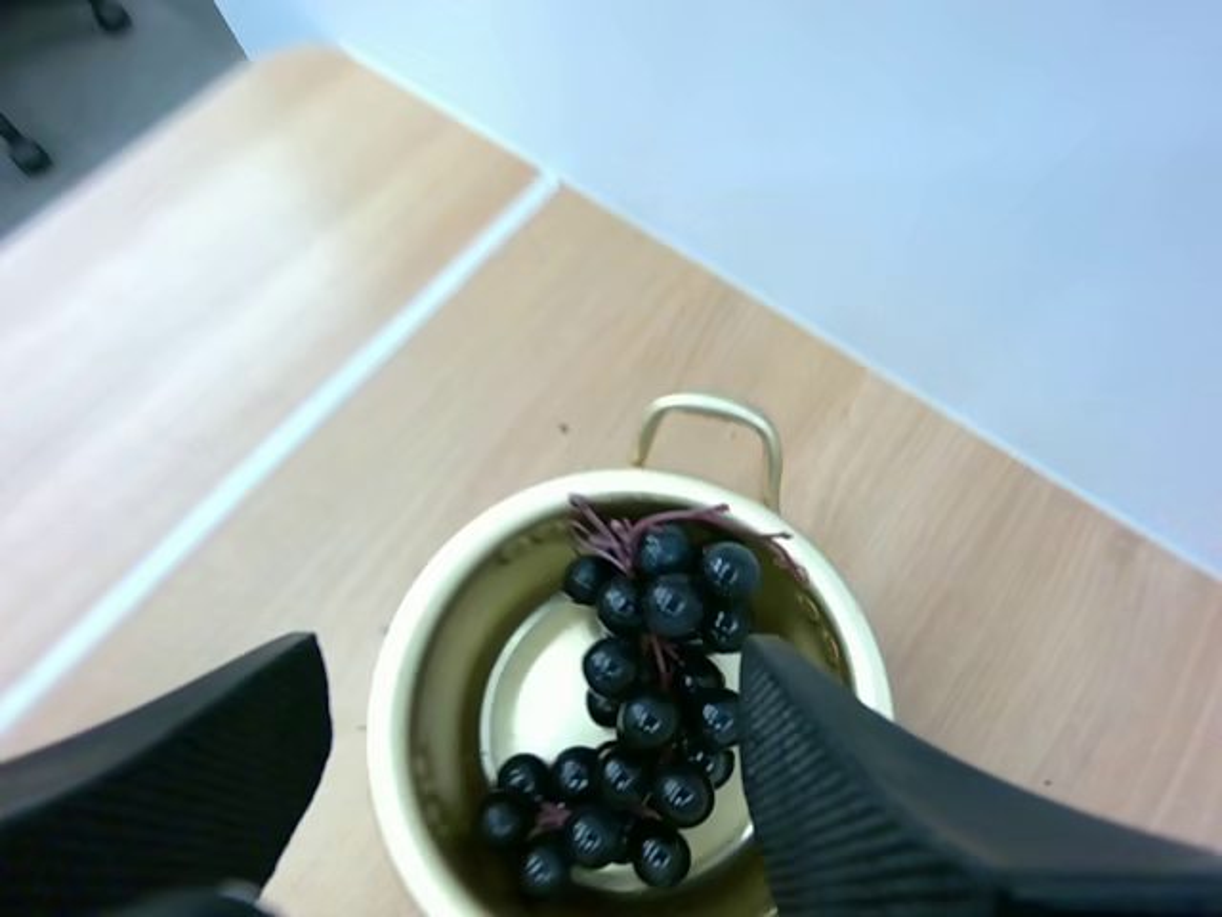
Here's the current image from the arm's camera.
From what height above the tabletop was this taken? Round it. 35 centimeters
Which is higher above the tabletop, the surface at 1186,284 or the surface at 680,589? the surface at 1186,284
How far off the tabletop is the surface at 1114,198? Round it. 18 centimeters
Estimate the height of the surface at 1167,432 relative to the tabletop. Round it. 9 centimeters
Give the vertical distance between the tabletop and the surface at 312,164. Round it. 0 centimeters
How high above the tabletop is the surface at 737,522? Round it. 8 centimeters
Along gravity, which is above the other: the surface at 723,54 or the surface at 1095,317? the surface at 723,54
